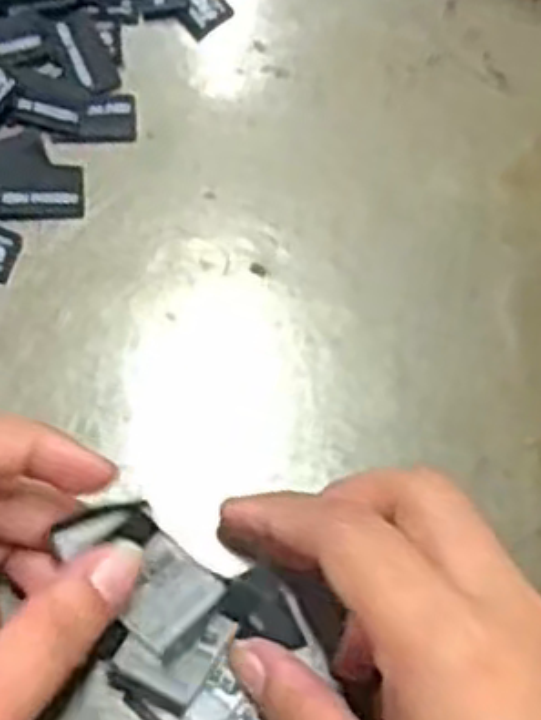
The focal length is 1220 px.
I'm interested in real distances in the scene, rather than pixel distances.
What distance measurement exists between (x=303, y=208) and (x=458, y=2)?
0.084 meters

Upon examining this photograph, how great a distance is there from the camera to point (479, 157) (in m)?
0.364

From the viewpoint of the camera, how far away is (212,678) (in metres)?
0.306

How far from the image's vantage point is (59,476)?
26.8 cm

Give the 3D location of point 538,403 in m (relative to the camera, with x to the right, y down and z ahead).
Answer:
(0.073, 0.012, 0.340)

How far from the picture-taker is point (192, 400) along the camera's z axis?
0.333 meters

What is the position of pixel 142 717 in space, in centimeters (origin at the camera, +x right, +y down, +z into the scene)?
(-3.2, 9.0, 30.1)

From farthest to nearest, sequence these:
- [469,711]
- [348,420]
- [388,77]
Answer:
1. [388,77]
2. [348,420]
3. [469,711]

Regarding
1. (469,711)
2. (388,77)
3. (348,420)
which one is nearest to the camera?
(469,711)

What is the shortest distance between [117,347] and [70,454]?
70 mm

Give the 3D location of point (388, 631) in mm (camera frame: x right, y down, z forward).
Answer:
(25, 57, 252)

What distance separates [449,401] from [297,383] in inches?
1.66

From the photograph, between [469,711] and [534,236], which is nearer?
[469,711]

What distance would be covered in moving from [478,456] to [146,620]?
103mm

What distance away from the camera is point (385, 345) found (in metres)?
0.345

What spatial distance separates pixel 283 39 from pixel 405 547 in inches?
6.75

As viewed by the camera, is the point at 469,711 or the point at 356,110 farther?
the point at 356,110

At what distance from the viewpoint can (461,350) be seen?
34.5 cm

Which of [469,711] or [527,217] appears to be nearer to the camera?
[469,711]

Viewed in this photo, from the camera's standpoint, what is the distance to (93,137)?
0.353 metres

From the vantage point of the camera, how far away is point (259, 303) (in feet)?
1.126

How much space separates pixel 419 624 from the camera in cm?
24.9

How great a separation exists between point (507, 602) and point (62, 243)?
0.161 m
